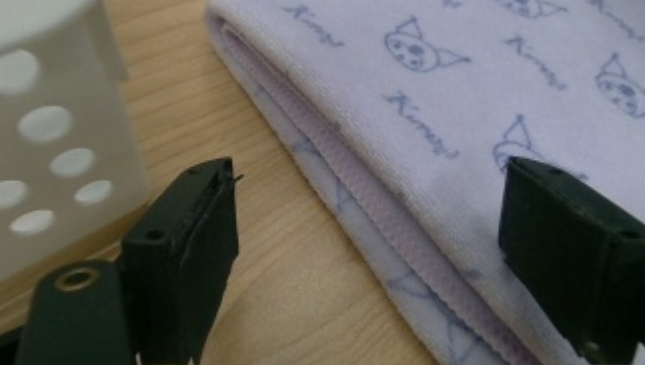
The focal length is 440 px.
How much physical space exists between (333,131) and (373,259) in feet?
0.133

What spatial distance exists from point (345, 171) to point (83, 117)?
7.2cm

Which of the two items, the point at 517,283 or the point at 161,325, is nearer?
the point at 161,325

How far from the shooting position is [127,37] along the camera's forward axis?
17.2 cm

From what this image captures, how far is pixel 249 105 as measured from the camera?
16.1cm

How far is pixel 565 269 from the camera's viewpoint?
0.076 m

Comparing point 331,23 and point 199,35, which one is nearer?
point 331,23

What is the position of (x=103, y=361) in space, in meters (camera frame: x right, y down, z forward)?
(-0.025, 0.021, 0.051)

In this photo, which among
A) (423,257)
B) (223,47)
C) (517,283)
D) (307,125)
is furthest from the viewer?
(223,47)

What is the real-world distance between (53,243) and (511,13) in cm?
17.5

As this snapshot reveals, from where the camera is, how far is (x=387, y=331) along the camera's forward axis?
125 millimetres

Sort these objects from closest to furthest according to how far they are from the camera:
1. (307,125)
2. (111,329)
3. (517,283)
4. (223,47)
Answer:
(111,329) → (517,283) → (307,125) → (223,47)

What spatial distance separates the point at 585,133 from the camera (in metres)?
0.140

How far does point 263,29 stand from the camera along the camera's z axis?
140mm

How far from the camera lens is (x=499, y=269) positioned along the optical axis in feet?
0.315

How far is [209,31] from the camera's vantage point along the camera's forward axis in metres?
0.167

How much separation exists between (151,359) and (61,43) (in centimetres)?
5.5

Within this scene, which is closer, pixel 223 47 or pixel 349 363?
pixel 349 363

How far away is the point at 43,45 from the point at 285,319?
0.089 metres

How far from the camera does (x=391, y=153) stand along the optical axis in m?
0.116

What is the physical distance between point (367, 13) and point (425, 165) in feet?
0.226

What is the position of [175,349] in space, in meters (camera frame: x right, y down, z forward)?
(-0.023, 0.027, 0.070)

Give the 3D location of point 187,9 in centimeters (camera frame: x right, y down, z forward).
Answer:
(-5.8, -7.5, 18.4)
